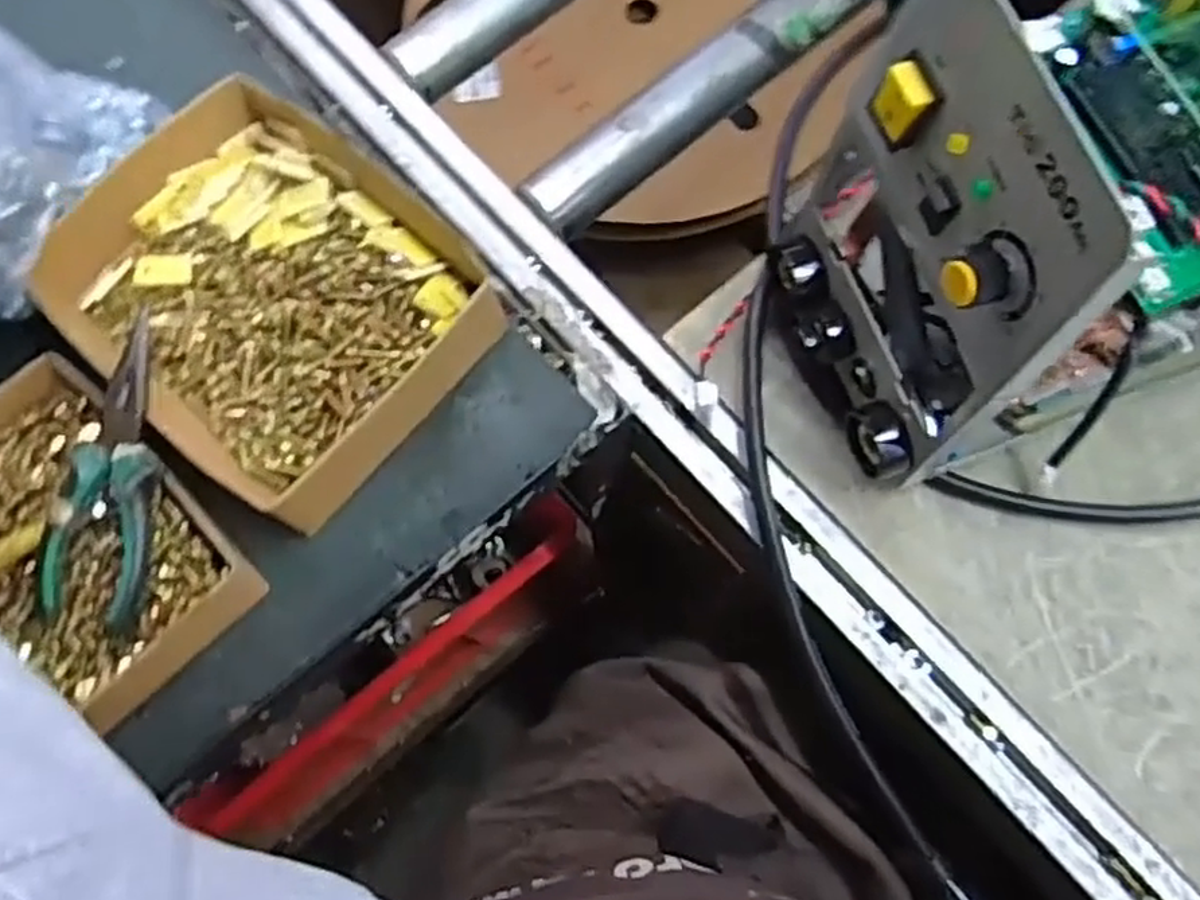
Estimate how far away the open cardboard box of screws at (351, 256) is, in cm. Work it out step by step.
Endpoints: (119, 162), (409, 439)
Real size ≈ 22.6 cm
Size in pixels = √((409 - 119)² + (439 - 162)²) = 401 px
Focal length ≈ 910 px
Distance = focal length · real size / size in pixels = 910 · 22.6 / 401 = 51.3 cm
